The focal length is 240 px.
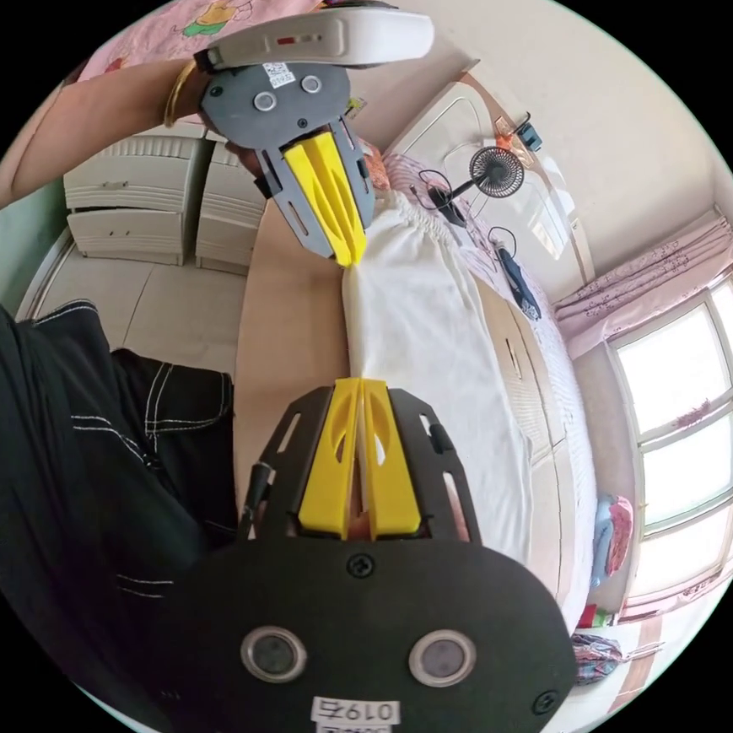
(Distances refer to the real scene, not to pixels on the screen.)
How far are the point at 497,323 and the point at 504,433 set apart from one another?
1.414ft

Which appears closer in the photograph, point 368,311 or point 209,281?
point 368,311

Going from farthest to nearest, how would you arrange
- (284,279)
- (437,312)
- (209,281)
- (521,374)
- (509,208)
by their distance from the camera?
(509,208), (209,281), (521,374), (437,312), (284,279)

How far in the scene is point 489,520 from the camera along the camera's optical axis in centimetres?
33.9

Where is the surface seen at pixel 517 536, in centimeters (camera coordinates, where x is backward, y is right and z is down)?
(-37.0, 32.9, 35.4)

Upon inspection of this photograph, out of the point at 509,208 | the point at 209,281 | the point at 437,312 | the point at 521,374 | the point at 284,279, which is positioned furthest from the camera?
the point at 509,208

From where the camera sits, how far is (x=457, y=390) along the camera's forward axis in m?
0.383

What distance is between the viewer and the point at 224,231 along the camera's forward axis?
0.835 metres

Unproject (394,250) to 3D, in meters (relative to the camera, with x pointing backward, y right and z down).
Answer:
(-0.390, 0.049, -0.202)

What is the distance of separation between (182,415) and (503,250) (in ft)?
5.778

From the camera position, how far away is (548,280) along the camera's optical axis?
2.117 metres

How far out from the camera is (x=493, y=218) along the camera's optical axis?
1.376 meters

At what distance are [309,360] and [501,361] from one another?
58.4 centimetres

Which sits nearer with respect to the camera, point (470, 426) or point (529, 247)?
point (470, 426)

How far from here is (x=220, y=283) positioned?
99.7 cm

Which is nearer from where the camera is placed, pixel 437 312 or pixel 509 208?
pixel 437 312

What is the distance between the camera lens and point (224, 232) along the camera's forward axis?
838 mm

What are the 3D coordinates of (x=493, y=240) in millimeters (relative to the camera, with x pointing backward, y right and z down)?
(-1349, 841, -844)

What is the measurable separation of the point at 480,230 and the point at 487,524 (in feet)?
4.889

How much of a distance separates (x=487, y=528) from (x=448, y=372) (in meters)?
0.289

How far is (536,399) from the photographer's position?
75.9 cm

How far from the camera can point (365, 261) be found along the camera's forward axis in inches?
13.35

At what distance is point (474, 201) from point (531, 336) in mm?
930
